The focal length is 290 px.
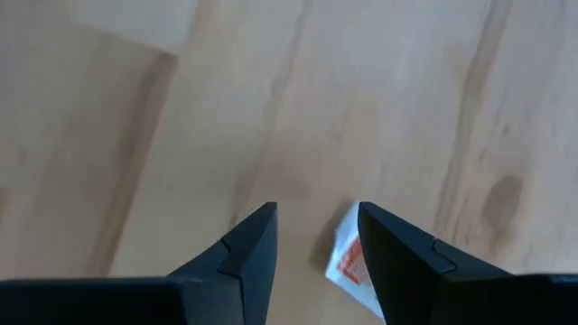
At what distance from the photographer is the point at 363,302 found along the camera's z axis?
0.131 m

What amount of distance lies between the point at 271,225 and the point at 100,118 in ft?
0.278

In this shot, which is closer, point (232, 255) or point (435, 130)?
point (232, 255)

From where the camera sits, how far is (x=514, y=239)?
0.137m

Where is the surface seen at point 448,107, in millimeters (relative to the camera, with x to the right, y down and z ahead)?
(69, -25, 131)

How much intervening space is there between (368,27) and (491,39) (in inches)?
2.29

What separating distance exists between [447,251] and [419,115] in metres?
0.079

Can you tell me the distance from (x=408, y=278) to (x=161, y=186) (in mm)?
98

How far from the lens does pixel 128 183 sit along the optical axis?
118 millimetres

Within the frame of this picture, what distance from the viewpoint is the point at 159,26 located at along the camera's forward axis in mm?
118

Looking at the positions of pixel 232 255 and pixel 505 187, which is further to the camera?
pixel 505 187

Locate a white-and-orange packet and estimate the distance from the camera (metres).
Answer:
[348, 263], 0.129 metres

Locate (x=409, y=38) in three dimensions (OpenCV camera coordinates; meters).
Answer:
(0.051, -0.055, 0.129)

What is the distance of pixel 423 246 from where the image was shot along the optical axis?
0.070m

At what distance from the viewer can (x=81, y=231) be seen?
117 millimetres

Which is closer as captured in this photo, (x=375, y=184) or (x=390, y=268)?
(x=390, y=268)

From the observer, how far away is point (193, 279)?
0.126 feet

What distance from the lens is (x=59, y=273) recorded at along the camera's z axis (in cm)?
11.7
